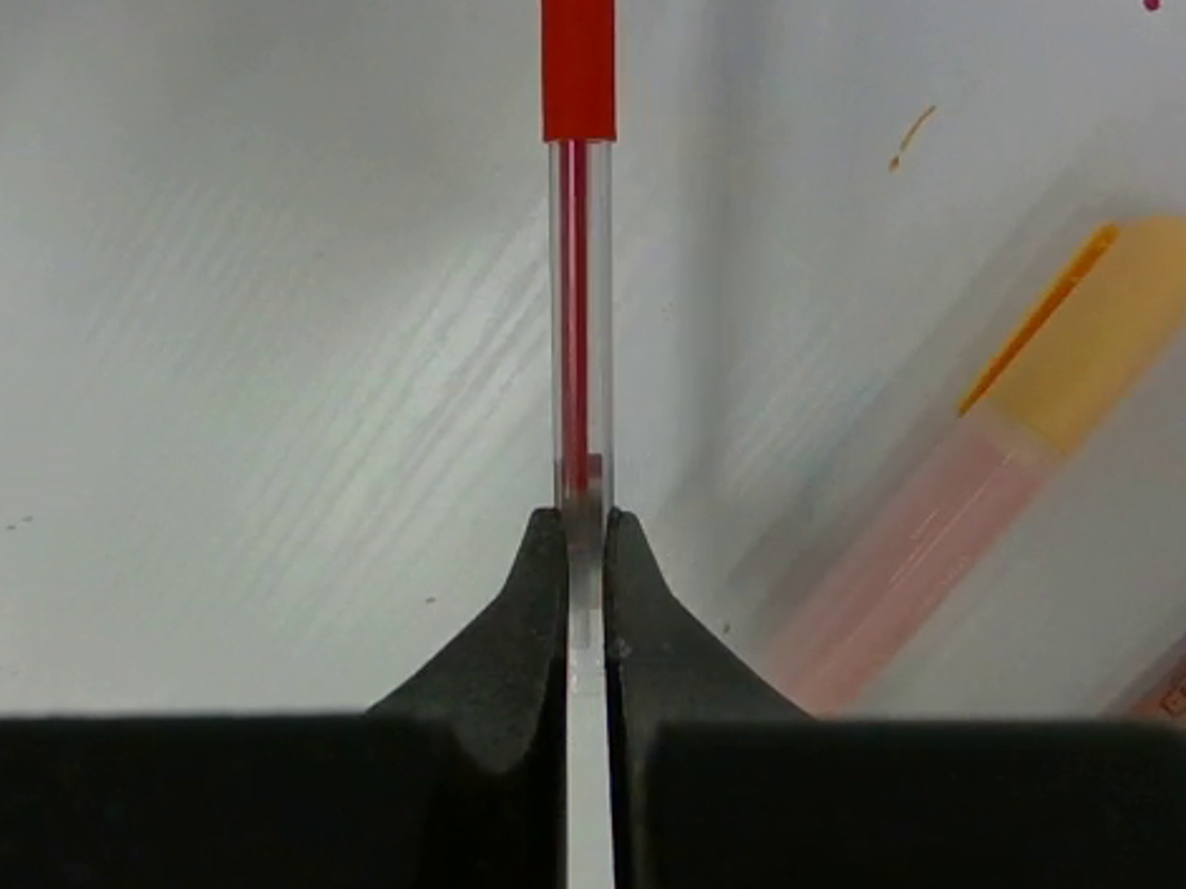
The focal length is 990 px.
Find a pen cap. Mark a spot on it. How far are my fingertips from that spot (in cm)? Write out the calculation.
Where the fingertips would meet: pixel (589, 538), depth ≈ 14.9 cm
Pen cap: pixel (1141, 278), depth ≈ 15.4 cm
Ahead = object depth − fingertip depth = 15.4 − 14.9 = 0.5 cm
Right of the fingertips ≈ 8.7 cm
Down from the fingertips ≈ -4.0 cm
Straight-line distance = √(ahead² + right² + down²) = √(0.5² + 8.7² + (-4.0)²) = 9.6 cm
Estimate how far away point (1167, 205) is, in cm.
16.9
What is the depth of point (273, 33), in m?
0.198
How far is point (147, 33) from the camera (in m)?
0.204
